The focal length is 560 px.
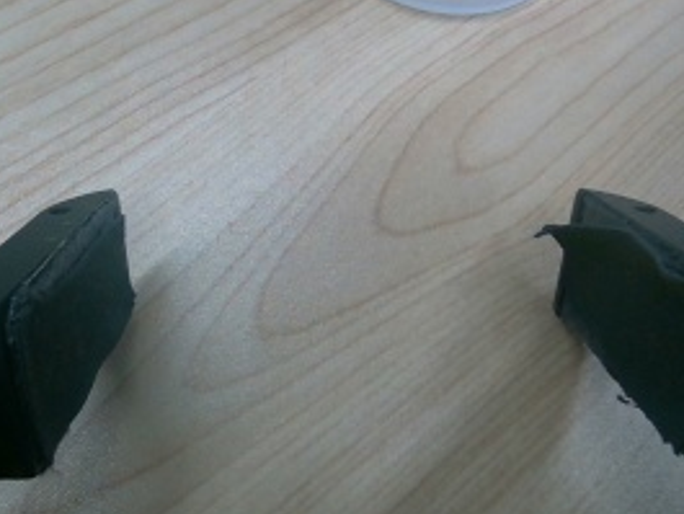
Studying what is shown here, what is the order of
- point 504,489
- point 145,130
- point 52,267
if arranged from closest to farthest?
point 52,267 → point 504,489 → point 145,130

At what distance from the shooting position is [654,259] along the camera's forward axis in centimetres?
7.6

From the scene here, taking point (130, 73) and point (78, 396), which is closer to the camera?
point (78, 396)

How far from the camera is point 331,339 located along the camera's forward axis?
101 millimetres

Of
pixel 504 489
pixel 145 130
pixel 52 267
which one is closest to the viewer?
pixel 52 267

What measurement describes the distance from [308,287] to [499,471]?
0.147 feet

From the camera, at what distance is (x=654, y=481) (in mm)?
97

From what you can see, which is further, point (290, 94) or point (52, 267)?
point (290, 94)

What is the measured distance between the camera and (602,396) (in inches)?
3.99

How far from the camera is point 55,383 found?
0.068m

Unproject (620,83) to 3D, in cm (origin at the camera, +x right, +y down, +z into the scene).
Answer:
(6.2, -3.9, 12.8)

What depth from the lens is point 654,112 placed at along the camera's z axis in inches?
4.94

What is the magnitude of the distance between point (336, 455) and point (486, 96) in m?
0.081

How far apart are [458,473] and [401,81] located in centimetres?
8.0

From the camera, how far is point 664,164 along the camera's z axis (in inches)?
4.75

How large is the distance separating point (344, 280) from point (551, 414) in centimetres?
4.3

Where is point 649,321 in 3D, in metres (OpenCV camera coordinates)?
(0.041, 0.009, 0.077)

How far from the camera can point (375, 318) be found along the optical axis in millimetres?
103

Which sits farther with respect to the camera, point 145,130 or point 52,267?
point 145,130

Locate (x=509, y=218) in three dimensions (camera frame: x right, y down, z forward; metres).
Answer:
(0.033, -0.008, 0.113)

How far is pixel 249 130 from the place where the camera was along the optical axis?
11.7cm

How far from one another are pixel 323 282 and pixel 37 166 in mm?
64
